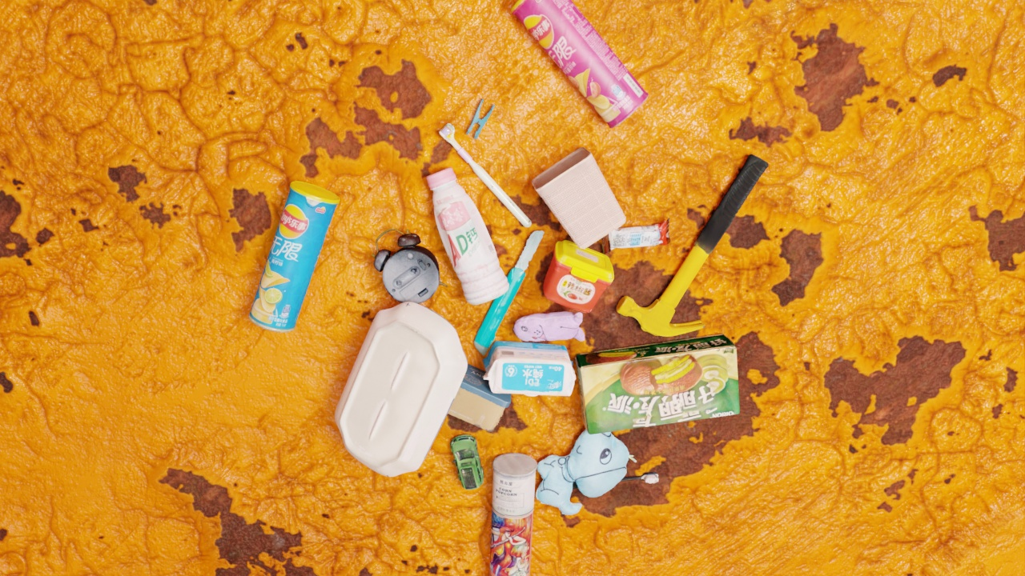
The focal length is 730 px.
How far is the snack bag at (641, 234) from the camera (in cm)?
108.4
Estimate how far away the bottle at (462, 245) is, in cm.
106.0
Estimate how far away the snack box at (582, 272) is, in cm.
107.6
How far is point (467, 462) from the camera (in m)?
1.156
